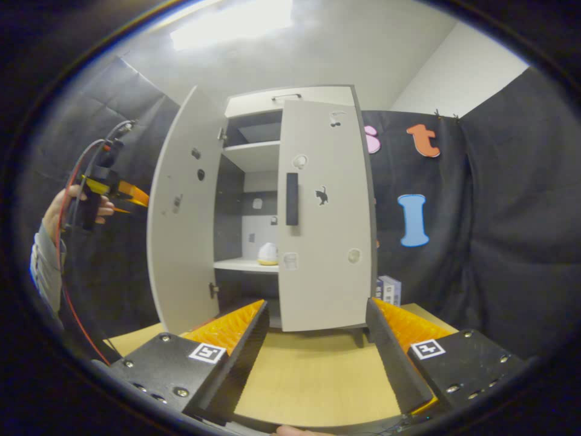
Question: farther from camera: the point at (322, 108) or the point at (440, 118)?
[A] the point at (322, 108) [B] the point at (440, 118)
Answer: B

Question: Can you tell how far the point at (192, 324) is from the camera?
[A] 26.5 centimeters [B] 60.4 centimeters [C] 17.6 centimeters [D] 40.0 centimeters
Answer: D

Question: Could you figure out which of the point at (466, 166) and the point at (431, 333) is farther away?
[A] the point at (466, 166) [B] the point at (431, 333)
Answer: A

